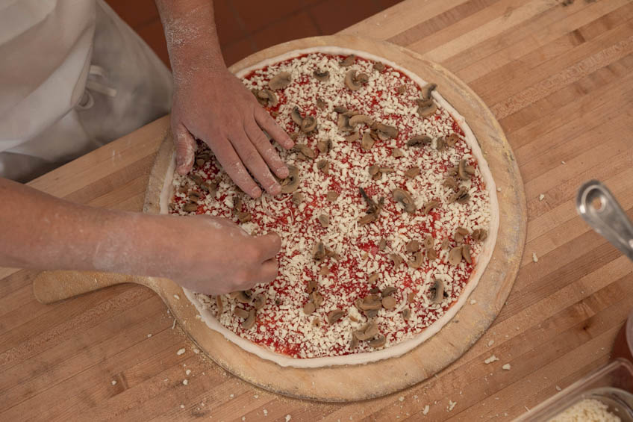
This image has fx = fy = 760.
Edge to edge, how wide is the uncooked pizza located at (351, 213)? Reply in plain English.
Maybe 0.416 meters.

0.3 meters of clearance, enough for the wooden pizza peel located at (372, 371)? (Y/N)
N.

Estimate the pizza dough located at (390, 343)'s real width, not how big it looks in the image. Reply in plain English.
Around 0.402 meters, I'd say.

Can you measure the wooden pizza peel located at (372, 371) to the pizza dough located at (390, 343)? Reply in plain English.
Straight line: 0.041 meters.

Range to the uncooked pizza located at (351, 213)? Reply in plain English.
Estimated at 0.970 meters.

